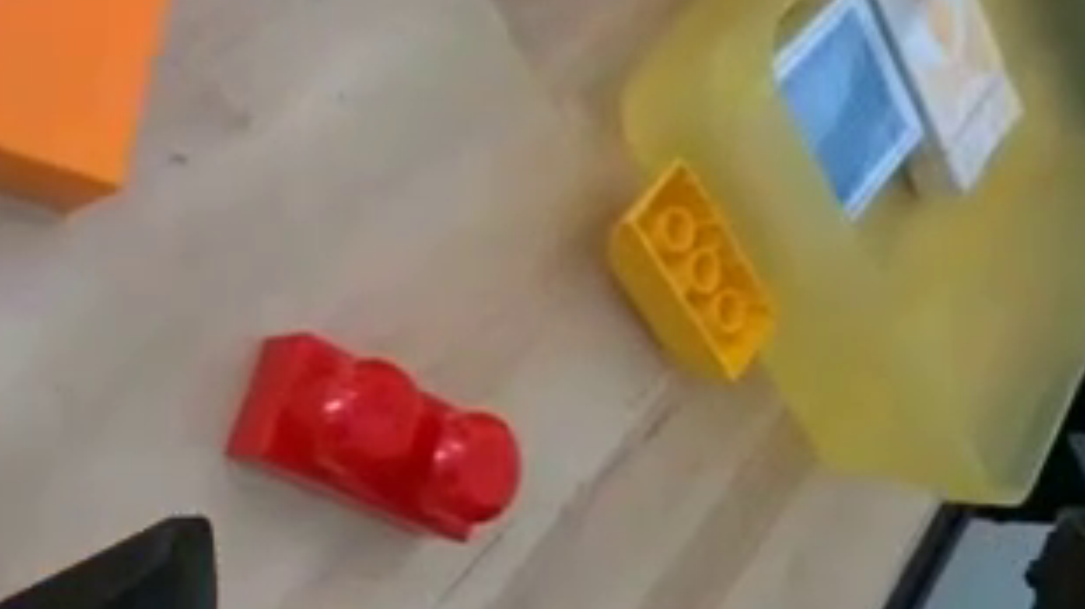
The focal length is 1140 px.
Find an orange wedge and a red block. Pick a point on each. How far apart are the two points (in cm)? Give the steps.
Orange wedge: pixel (19, 1), depth: about 21.2 cm
Red block: pixel (379, 432), depth: about 25.3 cm
Gap across the image: about 10.5 cm
Depth gap = 25.3 - 21.2 = 4.1 cm
Distance = sqrt(gap across the image^2 + depth gap^2) = sqrt(10.5^2 + 4.1^2) = 11.3 cm
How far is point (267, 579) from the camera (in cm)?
27.4
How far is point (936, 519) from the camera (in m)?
0.46
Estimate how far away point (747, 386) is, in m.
0.39
